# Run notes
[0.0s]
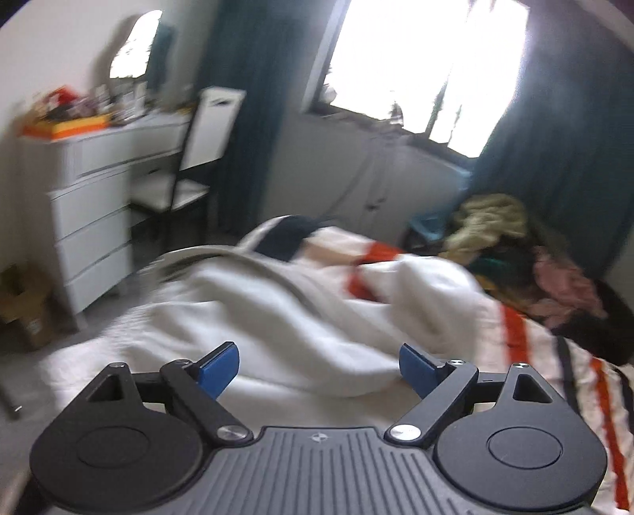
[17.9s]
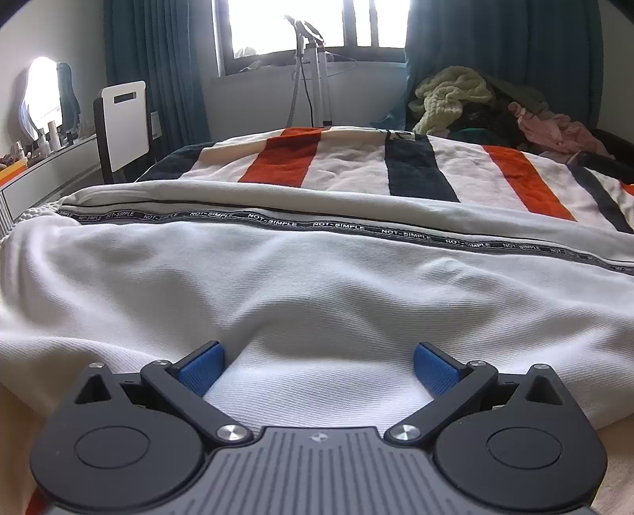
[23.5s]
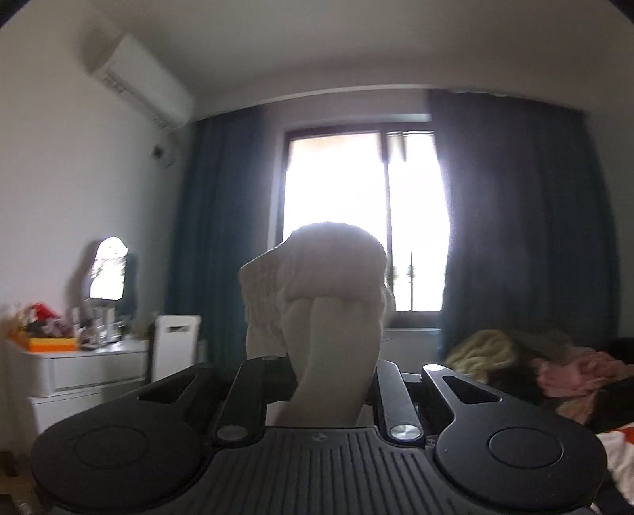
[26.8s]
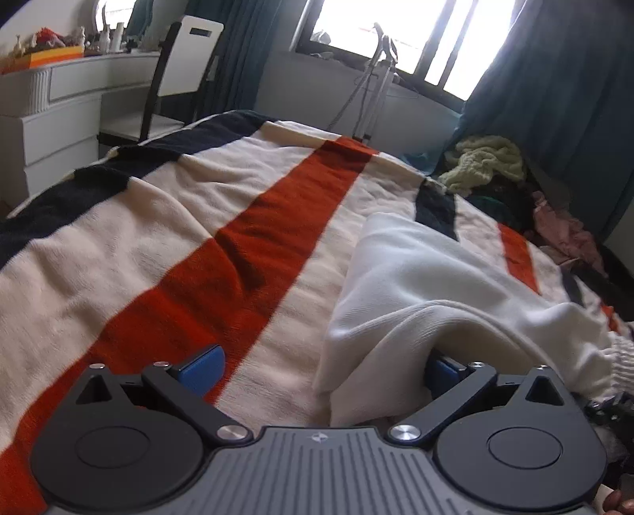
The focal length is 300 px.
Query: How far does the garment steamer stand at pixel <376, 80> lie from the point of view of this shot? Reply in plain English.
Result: I'd estimate 1313 millimeters.
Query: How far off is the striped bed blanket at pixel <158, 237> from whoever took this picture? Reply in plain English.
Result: Somewhere near 232 millimeters.
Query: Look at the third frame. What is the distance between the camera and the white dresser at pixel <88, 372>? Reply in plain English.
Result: About 873 millimeters.
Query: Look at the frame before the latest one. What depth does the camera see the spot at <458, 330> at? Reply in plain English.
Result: It's roughly 1448 millimeters from the lens.
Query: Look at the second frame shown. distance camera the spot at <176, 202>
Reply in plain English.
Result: Its depth is about 262 millimeters.
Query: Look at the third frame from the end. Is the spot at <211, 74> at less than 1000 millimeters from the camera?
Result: no
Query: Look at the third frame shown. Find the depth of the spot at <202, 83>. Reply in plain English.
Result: Approximately 1746 millimeters.
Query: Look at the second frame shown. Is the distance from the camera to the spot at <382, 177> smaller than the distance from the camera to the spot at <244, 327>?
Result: no
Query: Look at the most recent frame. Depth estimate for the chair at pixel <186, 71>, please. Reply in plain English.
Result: Around 934 millimeters.
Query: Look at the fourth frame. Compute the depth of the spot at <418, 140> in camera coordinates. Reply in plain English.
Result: Approximately 1474 millimeters.
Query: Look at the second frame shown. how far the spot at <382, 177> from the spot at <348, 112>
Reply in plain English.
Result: My estimate is 1279 millimeters.
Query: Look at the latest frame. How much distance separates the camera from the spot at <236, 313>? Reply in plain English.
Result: I'd say 218 millimeters.
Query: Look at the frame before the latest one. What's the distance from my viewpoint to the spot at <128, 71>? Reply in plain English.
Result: It's about 1216 millimeters away.
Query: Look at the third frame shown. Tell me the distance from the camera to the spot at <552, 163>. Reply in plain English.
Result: The spot at <552, 163> sits about 1435 millimeters away.
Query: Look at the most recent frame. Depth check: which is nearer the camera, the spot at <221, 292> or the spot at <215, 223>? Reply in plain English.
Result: The spot at <221, 292> is in front.
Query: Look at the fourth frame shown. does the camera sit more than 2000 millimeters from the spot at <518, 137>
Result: no
